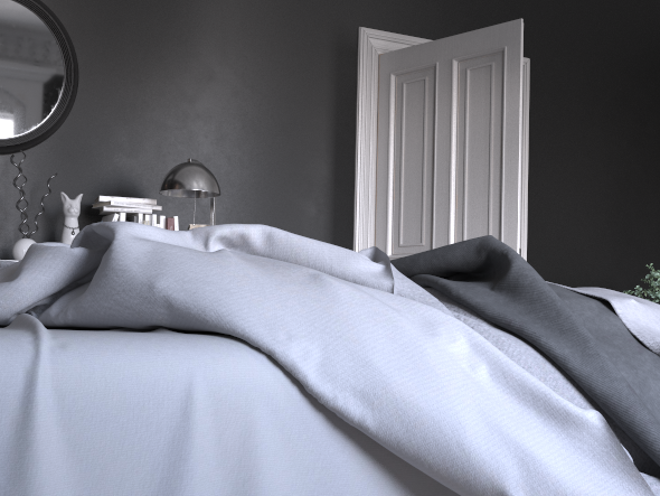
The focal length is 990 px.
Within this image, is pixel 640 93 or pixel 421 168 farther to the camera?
pixel 640 93

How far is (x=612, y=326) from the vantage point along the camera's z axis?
206cm

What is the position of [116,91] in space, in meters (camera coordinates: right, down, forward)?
(-1.20, -0.88, 5.57)

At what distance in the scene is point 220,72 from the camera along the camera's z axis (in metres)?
5.90

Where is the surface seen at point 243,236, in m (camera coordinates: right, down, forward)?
(-0.18, -0.02, 2.09)

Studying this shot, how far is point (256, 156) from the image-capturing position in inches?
236

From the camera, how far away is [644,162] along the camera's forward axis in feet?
25.0

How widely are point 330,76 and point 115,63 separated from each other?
1.40 metres

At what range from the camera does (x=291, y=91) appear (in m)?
6.14

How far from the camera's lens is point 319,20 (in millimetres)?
6267

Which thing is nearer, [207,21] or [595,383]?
[595,383]

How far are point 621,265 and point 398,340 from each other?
602 cm

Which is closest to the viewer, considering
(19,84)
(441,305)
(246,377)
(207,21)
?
(246,377)

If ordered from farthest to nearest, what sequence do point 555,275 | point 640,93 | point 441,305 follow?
point 640,93 > point 555,275 > point 441,305

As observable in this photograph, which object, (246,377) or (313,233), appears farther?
(313,233)

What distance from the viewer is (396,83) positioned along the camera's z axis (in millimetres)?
6367

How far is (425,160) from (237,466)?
467 cm

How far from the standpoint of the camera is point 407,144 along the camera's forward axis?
6.27 m

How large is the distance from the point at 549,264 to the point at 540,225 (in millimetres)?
284

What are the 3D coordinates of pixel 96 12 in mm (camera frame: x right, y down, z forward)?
(-1308, -1316, 5537)

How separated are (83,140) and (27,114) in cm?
34

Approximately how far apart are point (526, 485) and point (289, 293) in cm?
53

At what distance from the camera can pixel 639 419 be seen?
179 centimetres
